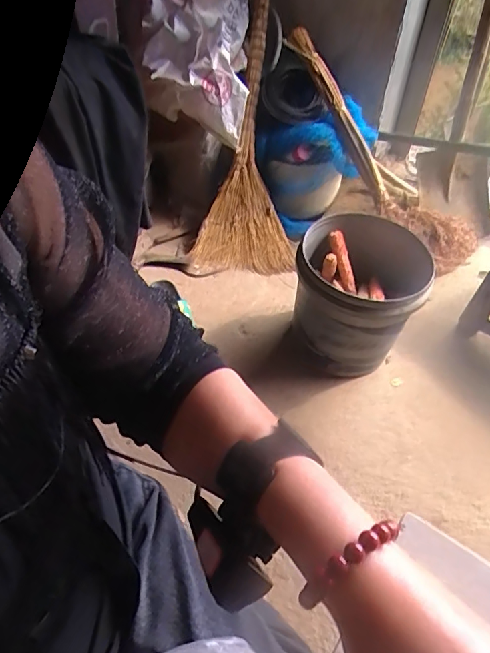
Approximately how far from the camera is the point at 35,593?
10.22 inches

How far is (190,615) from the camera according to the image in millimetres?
392

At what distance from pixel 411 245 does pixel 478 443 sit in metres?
0.447

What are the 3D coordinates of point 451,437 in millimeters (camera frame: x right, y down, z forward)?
(443, 238, 994)

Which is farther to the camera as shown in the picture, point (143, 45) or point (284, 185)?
point (284, 185)

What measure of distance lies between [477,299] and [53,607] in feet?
3.654

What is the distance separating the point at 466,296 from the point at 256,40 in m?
0.835

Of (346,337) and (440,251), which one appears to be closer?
(346,337)

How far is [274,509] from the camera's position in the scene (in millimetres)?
260

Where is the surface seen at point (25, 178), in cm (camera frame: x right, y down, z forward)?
(-10.2, -6.9, 21.9)

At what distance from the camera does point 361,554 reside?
0.728ft

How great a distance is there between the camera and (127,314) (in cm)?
29.0

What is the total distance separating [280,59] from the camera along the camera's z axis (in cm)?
121.2

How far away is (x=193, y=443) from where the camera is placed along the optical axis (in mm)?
305

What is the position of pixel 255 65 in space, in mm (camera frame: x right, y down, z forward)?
(26, -648, 1170)

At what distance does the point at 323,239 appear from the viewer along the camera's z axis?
40.27 inches

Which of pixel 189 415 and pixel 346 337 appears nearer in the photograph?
pixel 189 415

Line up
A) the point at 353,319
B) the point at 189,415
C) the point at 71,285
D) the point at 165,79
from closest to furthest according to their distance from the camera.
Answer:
the point at 71,285, the point at 189,415, the point at 353,319, the point at 165,79

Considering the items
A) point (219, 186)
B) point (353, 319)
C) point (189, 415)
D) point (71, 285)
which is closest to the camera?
point (71, 285)

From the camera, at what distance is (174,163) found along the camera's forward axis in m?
1.348

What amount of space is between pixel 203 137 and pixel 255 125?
5.40 inches

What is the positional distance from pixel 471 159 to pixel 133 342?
4.124ft

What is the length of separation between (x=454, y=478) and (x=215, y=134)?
0.955m
